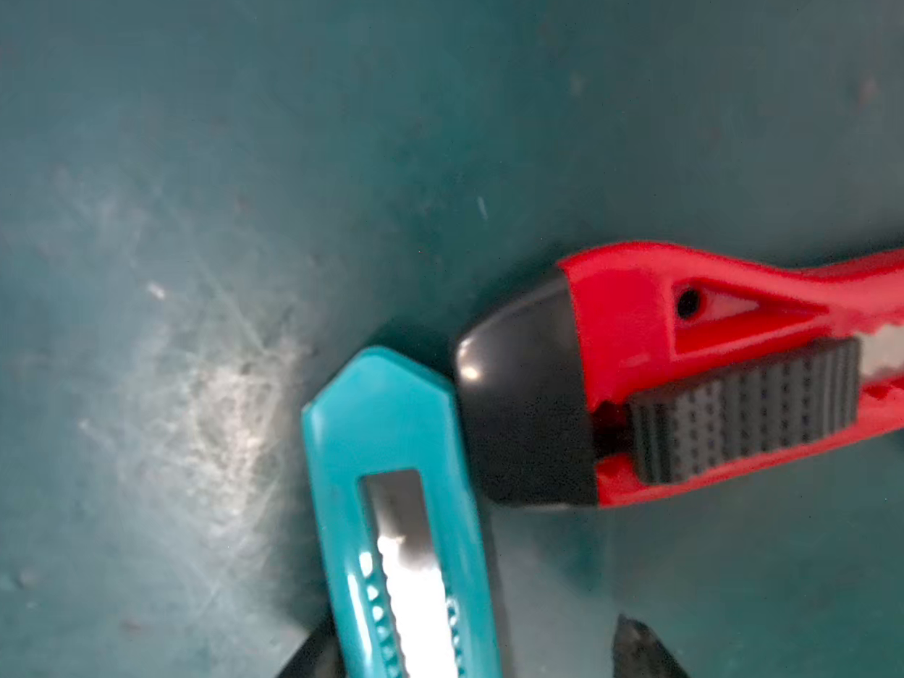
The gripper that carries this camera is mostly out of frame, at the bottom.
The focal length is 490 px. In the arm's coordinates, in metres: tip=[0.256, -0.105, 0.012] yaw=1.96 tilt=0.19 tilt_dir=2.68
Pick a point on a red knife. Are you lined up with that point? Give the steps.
Red knife: at (771, 374)
Going straight down, the gripper lands at: (482, 651)
Error right in the image ≈ 0.037 m
Error up in the image ≈ 0.057 m
Image right, in the arm's axes = (cos(yaw), sin(yaw)) = (cos(1.96), sin(1.96)) = (-0.379, 0.925)
Image up, in the arm's axes = (-sin(yaw), cos(yaw)) = (-0.925, -0.379)
Move = error right * image right + error up * image up = 0.037 * (-0.379, 0.925) + 0.057 * (-0.925, -0.379) = (-0.067, 0.013) m
New position = tip + move = (0.256, -0.105) + (-0.067, 0.013) = (0.189, -0.092) m
Length of the move = sqrt((-0.067)^2 + 0.013^2) = 0.068 m
Lined up (within 0.02 m)? 0.068 >= 0.02, so no
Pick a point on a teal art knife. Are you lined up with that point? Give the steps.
Teal art knife: at (410, 555)
Going straight down, the gripper lands at: (482, 651)
Error right in the image ≈ -0.013 m
Error up in the image ≈ 0.026 m
Image right, in the arm's axes = (cos(yaw), sin(yaw)) = (cos(1.96), sin(1.96)) = (-0.379, 0.925)
Image up, in the arm's axes = (-sin(yaw), cos(yaw)) = (-0.925, -0.379)
Move = error right * image right + error up * image up = -0.013 * (-0.379, 0.925) + 0.026 * (-0.925, -0.379) = (-0.019, -0.022) m
New position = tip + move = (0.256, -0.105) + (-0.019, -0.022) = (0.237, -0.127) m
Length of the move = sqrt((-0.019)^2 + (-0.022)^2) = 0.029 m
Lined up (within 0.02 m)? 0.029 >= 0.02, so no
